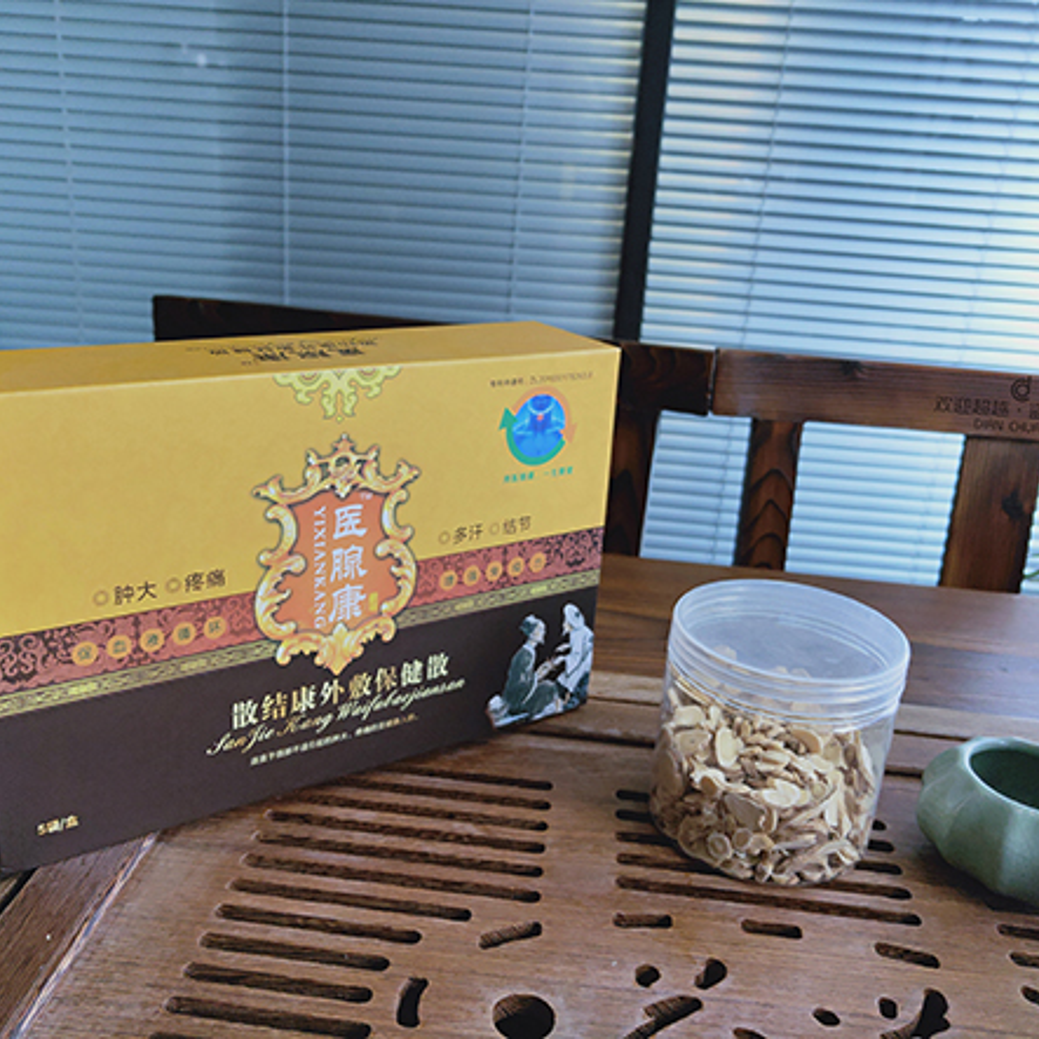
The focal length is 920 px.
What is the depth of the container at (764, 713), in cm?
37.8
